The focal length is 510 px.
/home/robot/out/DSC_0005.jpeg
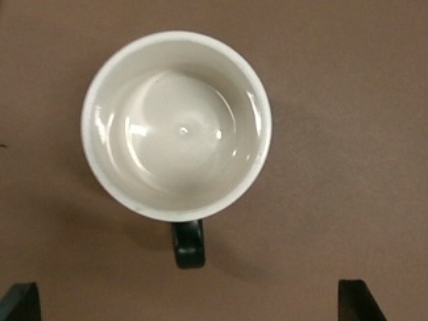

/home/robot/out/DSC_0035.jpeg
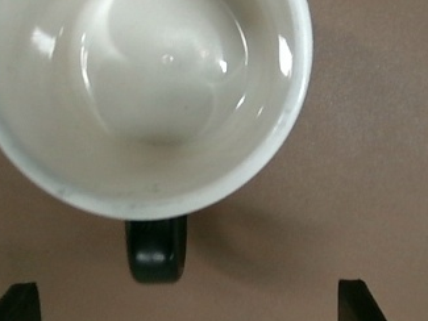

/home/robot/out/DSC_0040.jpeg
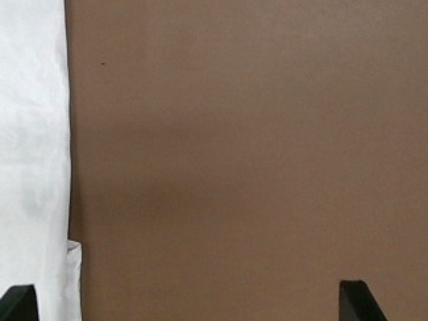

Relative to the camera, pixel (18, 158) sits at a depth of 621 millimeters.
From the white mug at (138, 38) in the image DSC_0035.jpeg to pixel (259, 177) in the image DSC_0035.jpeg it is 79 millimeters.
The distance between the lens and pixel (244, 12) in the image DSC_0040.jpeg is 584 millimeters.
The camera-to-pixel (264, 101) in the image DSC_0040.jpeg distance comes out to 603 millimeters.
